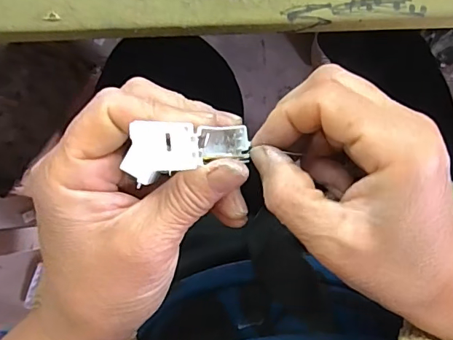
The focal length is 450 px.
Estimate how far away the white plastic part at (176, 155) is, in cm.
19.9
